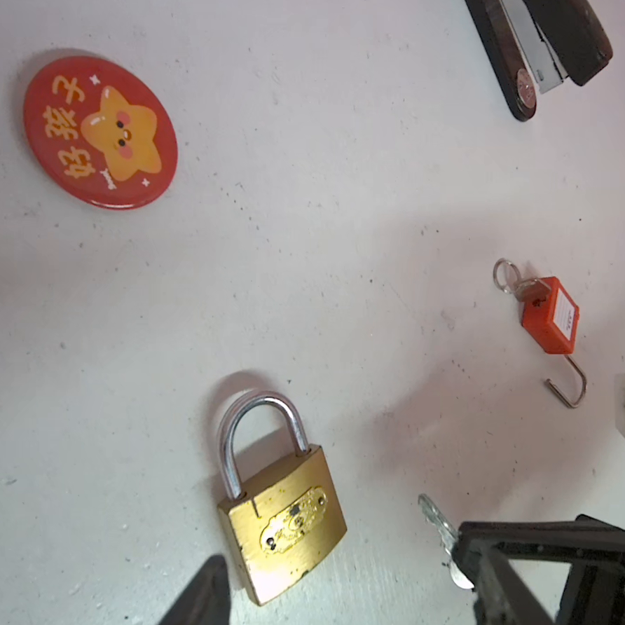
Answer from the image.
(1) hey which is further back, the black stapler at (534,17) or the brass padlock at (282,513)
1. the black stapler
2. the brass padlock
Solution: 1.
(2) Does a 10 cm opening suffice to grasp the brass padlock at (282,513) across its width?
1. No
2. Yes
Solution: 2.
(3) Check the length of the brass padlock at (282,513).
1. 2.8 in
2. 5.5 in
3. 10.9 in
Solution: 1.
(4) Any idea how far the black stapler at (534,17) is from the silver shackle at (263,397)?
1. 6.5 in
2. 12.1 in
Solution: 2.
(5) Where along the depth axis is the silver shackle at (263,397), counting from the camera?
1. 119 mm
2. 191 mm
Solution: 2.
